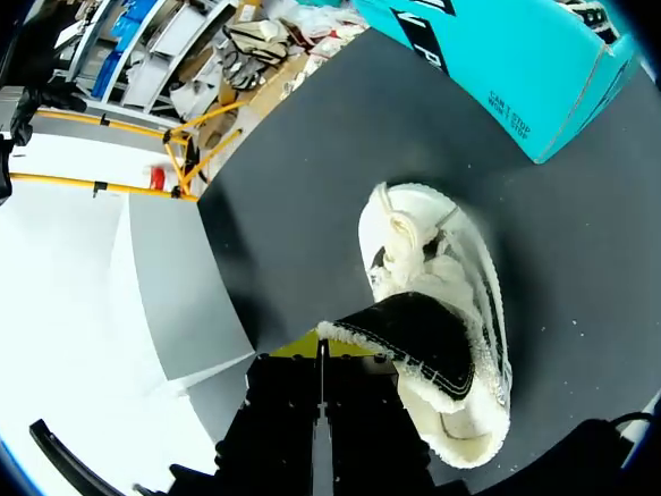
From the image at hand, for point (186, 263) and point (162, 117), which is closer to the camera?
point (186, 263)

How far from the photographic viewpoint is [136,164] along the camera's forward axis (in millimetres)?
1437

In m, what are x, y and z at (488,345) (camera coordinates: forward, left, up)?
(0.113, -0.095, -0.059)

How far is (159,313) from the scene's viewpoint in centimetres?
23.0

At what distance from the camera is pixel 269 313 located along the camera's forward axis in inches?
11.59

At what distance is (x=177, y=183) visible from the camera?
5.877 ft

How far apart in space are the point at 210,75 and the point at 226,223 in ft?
6.17

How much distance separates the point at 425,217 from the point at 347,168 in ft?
0.39

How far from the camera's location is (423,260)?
141mm

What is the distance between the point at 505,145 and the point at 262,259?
304 millimetres

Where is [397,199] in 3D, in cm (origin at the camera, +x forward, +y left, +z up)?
(16.4, -4.8, 3.5)

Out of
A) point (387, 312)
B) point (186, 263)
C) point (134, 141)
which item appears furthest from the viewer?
point (134, 141)

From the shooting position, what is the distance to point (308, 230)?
0.871 ft

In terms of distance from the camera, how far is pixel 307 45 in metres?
1.05

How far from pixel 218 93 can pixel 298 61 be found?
31.90 inches

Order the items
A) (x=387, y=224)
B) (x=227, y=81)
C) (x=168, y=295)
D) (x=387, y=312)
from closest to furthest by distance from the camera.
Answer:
(x=387, y=312), (x=387, y=224), (x=168, y=295), (x=227, y=81)

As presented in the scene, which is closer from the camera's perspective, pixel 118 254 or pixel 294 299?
pixel 294 299

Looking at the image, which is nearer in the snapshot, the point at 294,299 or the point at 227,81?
the point at 294,299

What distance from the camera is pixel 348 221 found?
0.791ft

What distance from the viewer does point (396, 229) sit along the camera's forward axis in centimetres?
14.1

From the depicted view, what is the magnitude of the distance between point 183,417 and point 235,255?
48.66 inches

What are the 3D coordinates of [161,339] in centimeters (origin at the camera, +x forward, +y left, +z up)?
(21.3, 19.6, -10.8)

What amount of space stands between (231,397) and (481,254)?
440mm
